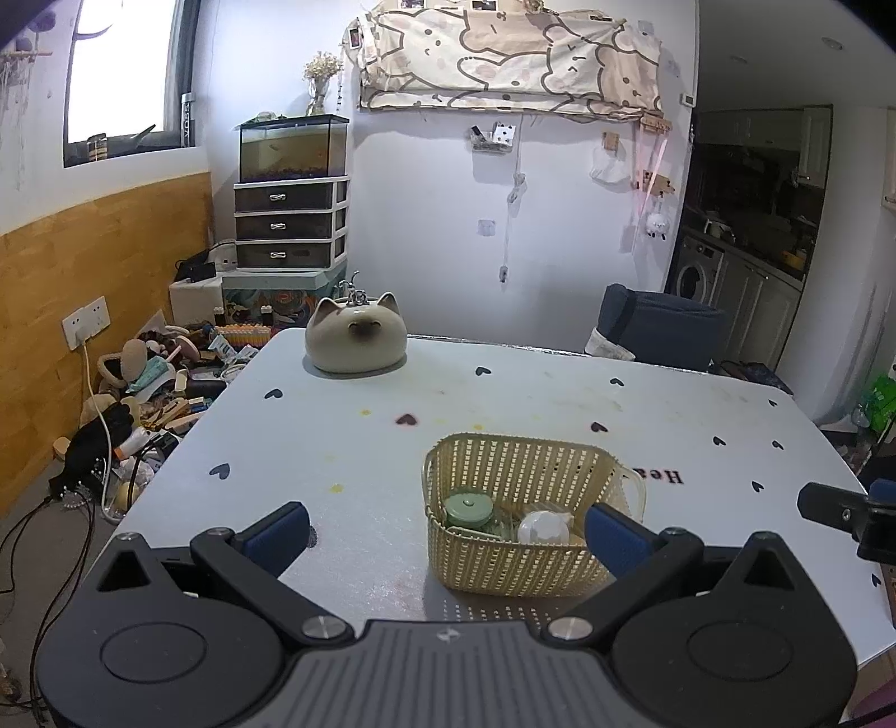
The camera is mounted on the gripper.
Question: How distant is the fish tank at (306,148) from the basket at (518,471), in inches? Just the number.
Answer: 45.2

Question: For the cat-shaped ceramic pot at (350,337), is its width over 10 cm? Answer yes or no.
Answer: Yes

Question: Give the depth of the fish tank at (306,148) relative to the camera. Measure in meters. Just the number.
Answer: 1.033

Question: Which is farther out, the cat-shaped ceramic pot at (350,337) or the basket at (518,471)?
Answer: cat-shaped ceramic pot

